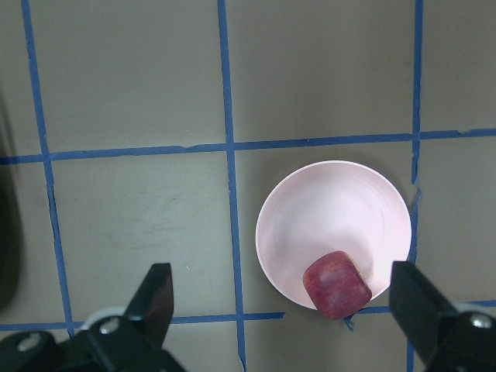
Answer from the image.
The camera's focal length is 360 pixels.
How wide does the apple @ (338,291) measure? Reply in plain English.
Maybe 65 millimetres.

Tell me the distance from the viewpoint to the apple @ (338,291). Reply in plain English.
That's 423 millimetres.

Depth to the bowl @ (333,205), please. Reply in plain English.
476 millimetres, roughly.

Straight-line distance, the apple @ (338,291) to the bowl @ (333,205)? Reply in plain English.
Straight line: 110 millimetres.

